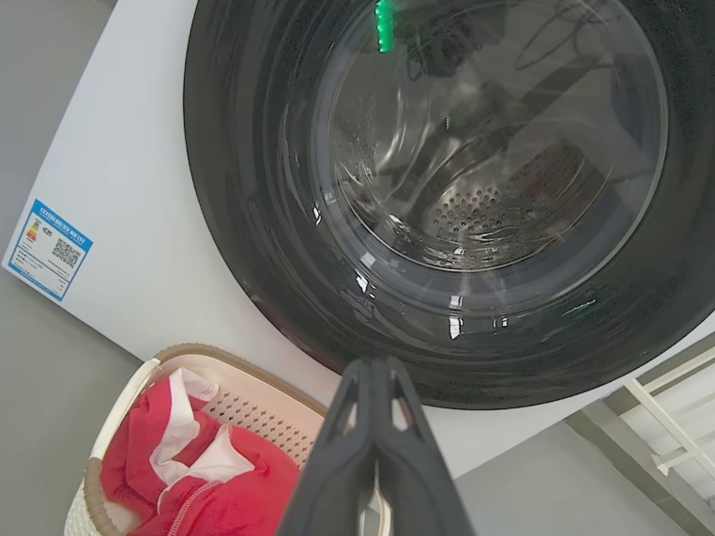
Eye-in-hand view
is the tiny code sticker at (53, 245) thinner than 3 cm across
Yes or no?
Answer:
No.
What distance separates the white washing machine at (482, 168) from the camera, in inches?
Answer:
Depth: 15.5 in.
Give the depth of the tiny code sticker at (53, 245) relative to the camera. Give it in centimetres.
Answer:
Estimated at 45.3 cm.
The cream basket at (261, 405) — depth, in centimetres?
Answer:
The depth is 49.6 cm.
